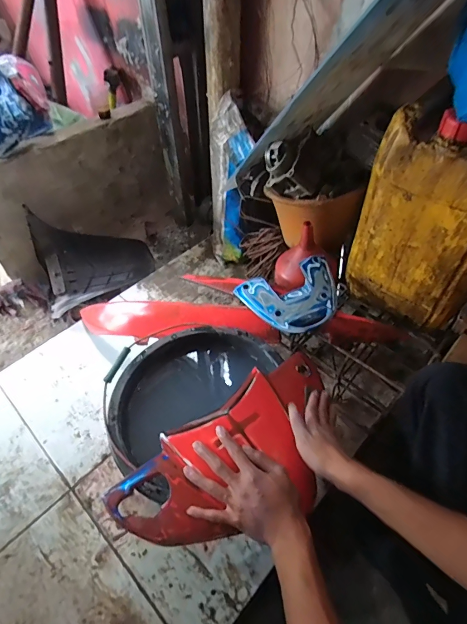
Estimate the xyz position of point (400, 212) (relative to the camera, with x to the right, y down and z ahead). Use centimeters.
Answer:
(27.7, -16.4, 59.6)

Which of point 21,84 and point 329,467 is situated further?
point 21,84

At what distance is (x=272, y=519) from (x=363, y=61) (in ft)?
2.53

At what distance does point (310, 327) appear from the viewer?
2.229 feet

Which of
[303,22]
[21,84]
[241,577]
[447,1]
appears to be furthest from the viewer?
[21,84]

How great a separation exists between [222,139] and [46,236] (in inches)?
23.59

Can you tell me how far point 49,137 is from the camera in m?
1.07

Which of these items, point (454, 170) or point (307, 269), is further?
point (307, 269)

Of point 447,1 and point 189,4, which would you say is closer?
point 447,1

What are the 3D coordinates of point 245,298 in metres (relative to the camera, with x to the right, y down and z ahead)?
(0.025, -0.029, 0.747)

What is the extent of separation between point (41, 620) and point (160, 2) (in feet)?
4.15

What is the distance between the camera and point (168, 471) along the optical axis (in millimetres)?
522

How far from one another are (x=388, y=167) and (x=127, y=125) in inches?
35.01

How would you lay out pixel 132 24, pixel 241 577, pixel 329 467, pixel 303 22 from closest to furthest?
pixel 329 467, pixel 241 577, pixel 303 22, pixel 132 24

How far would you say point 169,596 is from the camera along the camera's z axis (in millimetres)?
638

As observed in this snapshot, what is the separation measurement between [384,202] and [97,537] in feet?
2.67

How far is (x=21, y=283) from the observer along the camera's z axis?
1139 millimetres

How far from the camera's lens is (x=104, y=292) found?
1191mm

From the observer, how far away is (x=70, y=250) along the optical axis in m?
1.12

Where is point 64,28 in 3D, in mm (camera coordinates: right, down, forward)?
(-613, -1023, 1299)

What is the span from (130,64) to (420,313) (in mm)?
1196

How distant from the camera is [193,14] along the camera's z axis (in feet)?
2.99

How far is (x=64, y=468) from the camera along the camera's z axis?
782mm
